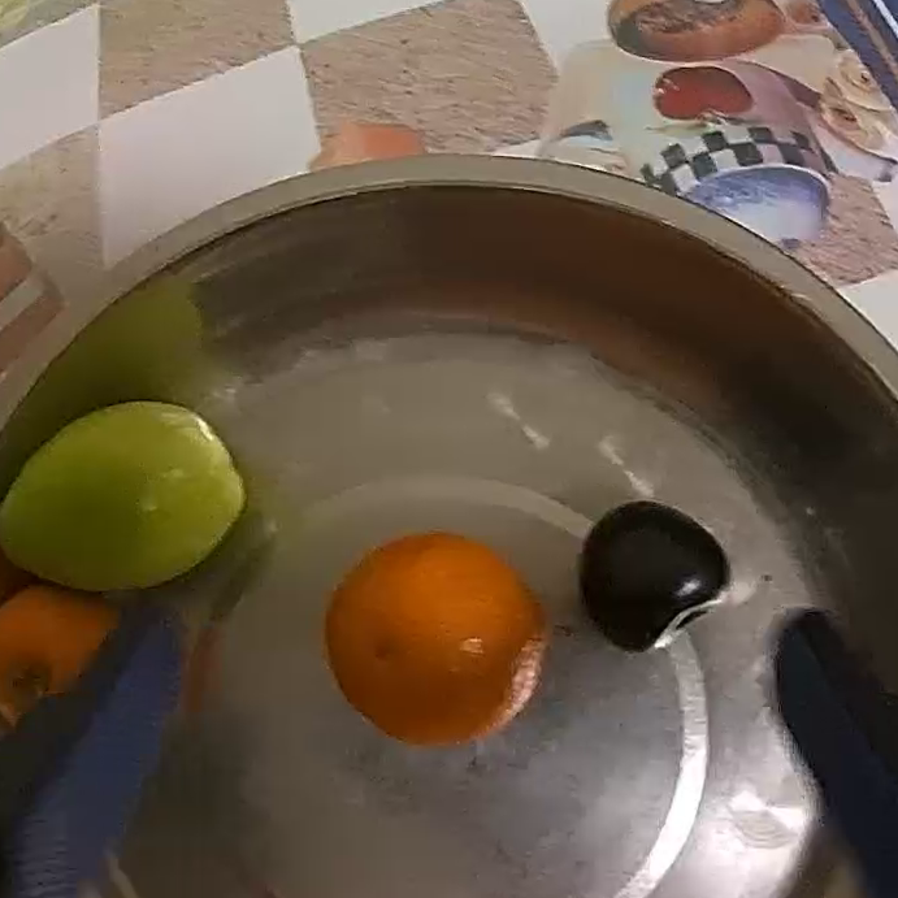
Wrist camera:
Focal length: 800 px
teleop here, will the dark round fruit at 655,564 fit between the pads at 1.5 cm open?
(A) Yes (B) No
B
